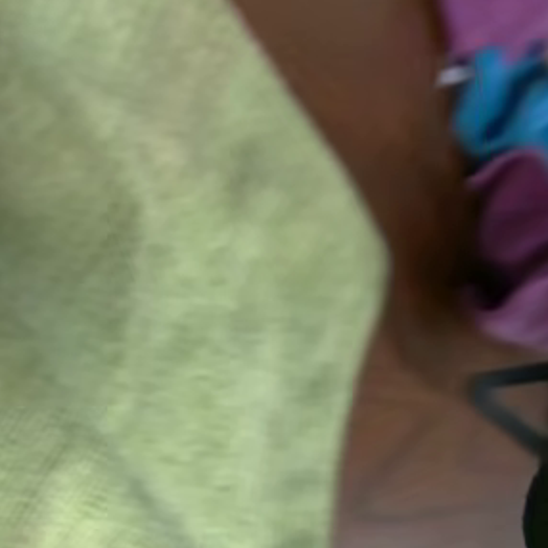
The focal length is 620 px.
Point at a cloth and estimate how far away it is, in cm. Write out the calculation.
Pixel: (533, 296)
Edge pixels: (534, 347), (540, 156)
Span in pixels = sqrt((540 - 534)^2 + (347 - 156)^2) = 191 px
Actual span ≈ 14.5 cm
Depth = focal length * actual span / span in pixels = 620 * 14.5 / 191 = 47.1 cm
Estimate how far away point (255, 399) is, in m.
0.288
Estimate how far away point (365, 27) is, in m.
0.419
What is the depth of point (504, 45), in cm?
51.0
